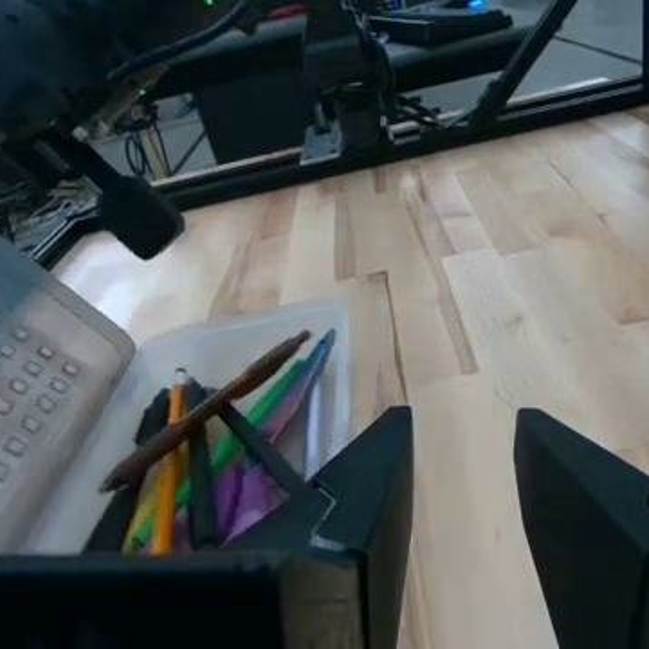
**How far sideways must you move the gripper to be aligned with the brown pencil located at <175, 433>? Tell me briefly.**
Maybe 12.7 centimetres to the left.

**If the end effector travels 30 centimetres straight along where it's pointed, does it stop short of the brown pencil located at <175, 433>?**
no

**Which vertical adjustment, up or down in the camera picture, aims the jaws straight at the brown pencil located at <175, 433>? Tell me briefly.**
Go down.

